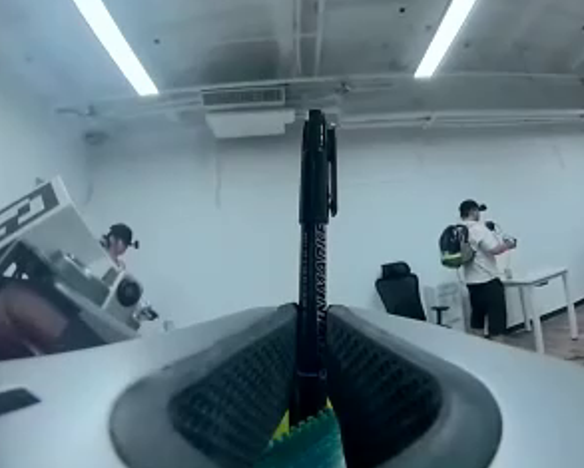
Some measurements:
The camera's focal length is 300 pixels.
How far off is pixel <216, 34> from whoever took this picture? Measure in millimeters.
2600 mm

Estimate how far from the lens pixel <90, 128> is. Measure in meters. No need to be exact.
3.63 m

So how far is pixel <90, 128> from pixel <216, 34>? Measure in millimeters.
2363 mm

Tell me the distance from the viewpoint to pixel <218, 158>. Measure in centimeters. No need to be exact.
378 cm

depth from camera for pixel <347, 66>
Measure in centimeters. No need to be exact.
347 cm

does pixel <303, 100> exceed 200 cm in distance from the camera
Yes

